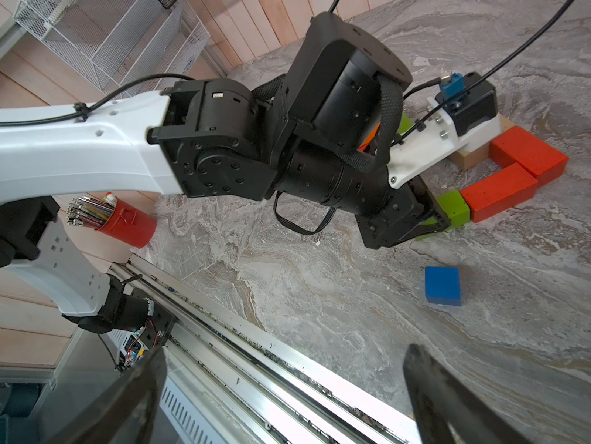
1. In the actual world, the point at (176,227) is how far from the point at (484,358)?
My estimate is 0.633 m.
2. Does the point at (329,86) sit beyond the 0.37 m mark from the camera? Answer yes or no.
no
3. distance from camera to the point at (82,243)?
It's about 0.661 m away.
